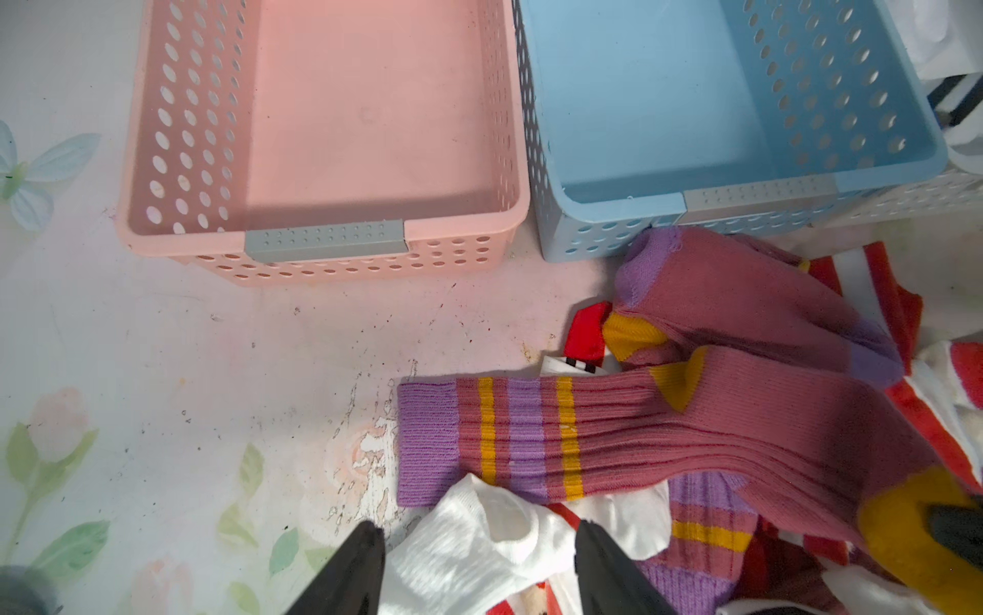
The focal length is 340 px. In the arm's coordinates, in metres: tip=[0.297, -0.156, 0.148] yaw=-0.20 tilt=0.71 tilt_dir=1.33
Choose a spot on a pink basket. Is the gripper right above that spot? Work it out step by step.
Pink basket: at (325, 150)
Spot straight below the gripper: (474, 464)
Error right in the image ≈ -0.117 m
Error up in the image ≈ 0.221 m
Image right, in the arm's axes = (cos(yaw), sin(yaw)) = (cos(-0.20), sin(-0.20)) = (0.980, -0.199)
Image up, in the arm's axes = (-sin(yaw), cos(yaw)) = (0.199, 0.980)
Move = error right * image right + error up * image up = -0.117 * (0.980, -0.199) + 0.221 * (0.199, 0.980) = (-0.071, 0.240) m
Target = tip + move = (0.297, -0.156) + (-0.071, 0.240) = (0.226, 0.084) m
Distance to move = sqrt((-0.071)^2 + 0.240^2) = 0.250 m
Lined up (within 0.02 m)? 0.250 >= 0.02, so no
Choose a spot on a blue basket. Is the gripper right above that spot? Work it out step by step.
Blue basket: at (732, 116)
Spot straight below the gripper: (474, 464)
Error right in the image ≈ 0.209 m
Error up in the image ≈ 0.246 m
Image right, in the arm's axes = (cos(yaw), sin(yaw)) = (cos(-0.20), sin(-0.20)) = (0.980, -0.199)
Image up, in the arm's axes = (-sin(yaw), cos(yaw)) = (0.199, 0.980)
Move = error right * image right + error up * image up = 0.209 * (0.980, -0.199) + 0.246 * (0.199, 0.980) = (0.254, 0.199) m
Target = tip + move = (0.297, -0.156) + (0.254, 0.199) = (0.551, 0.043) m
Distance to move = sqrt(0.254^2 + 0.199^2) = 0.323 m
Lined up (within 0.02 m)? 0.323 >= 0.02, so no
